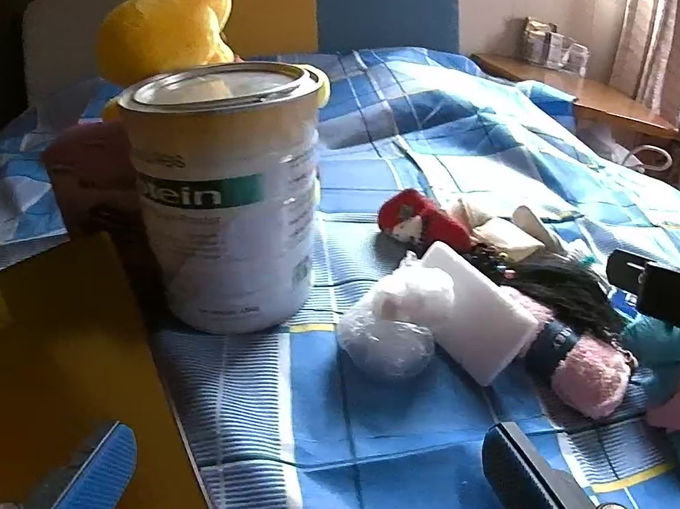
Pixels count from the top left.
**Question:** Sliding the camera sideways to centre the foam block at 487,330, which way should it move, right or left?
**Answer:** Right

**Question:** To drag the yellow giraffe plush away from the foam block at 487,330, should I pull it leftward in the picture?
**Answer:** Yes

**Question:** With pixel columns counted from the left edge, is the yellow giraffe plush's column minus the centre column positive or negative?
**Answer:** Negative

